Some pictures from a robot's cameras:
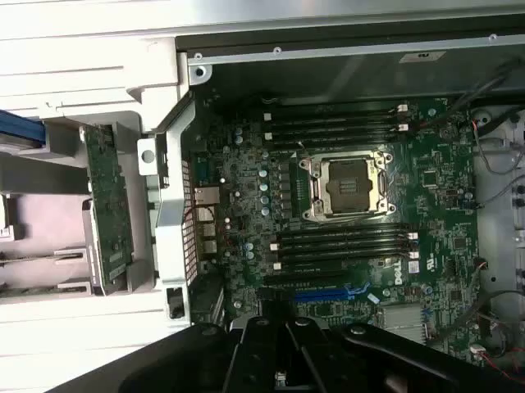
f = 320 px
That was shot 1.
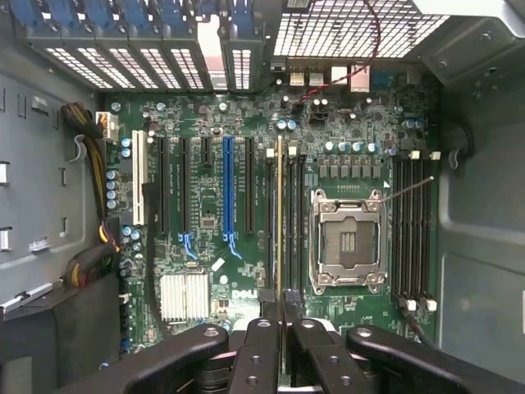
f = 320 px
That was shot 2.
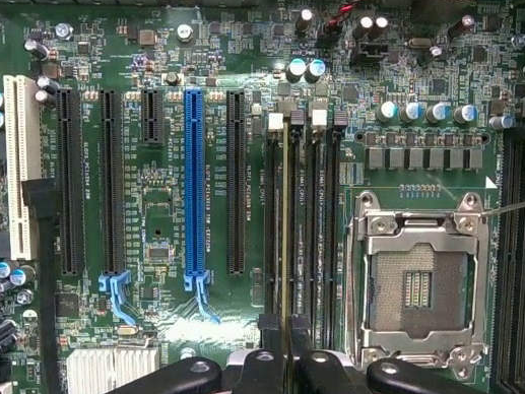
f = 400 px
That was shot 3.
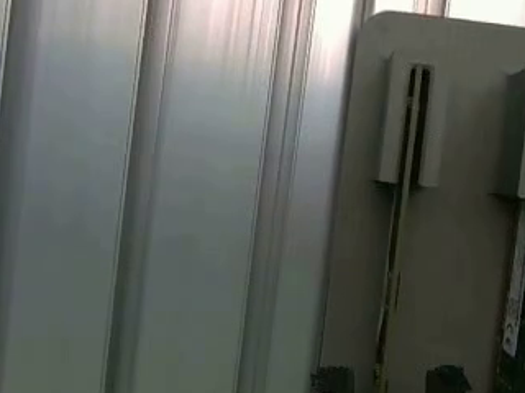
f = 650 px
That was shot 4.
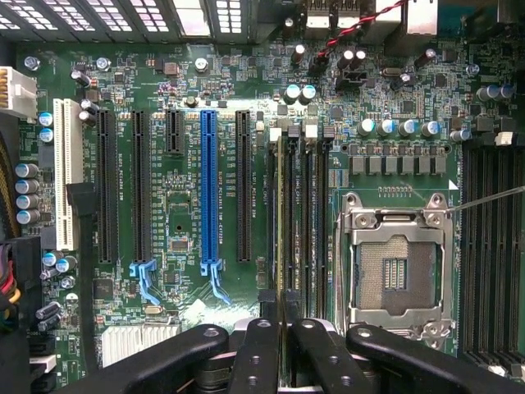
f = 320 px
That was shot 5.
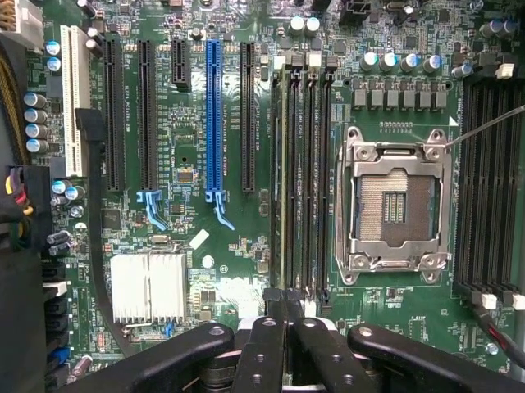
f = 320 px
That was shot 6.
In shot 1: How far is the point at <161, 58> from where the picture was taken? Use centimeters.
20.1
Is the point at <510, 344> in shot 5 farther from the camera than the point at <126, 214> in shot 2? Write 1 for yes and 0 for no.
0
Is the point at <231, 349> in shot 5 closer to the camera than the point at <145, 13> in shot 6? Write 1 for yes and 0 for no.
1
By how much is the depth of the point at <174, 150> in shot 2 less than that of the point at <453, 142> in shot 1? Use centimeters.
4.8
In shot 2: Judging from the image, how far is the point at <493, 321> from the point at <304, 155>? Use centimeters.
20.3
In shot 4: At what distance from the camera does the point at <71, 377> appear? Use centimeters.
20.4
